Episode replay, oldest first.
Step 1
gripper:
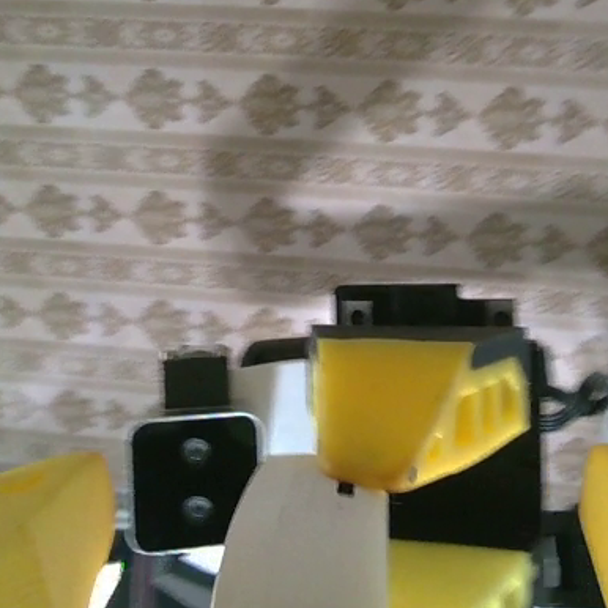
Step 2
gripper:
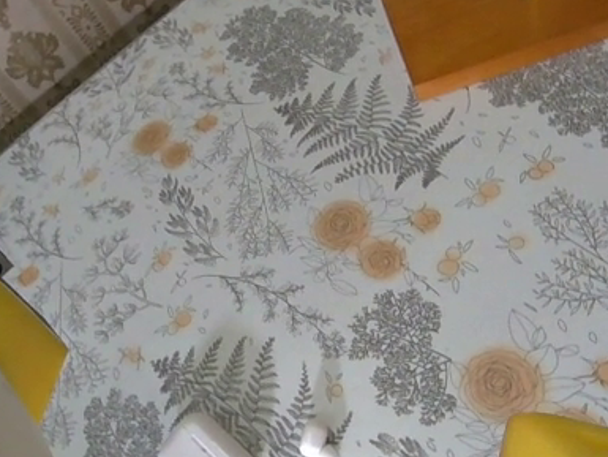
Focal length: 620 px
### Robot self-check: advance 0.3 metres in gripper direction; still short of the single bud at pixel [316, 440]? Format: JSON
{"value": false}

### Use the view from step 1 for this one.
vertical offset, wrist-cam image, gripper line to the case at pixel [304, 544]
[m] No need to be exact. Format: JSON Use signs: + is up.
{"up_m": -0.01}

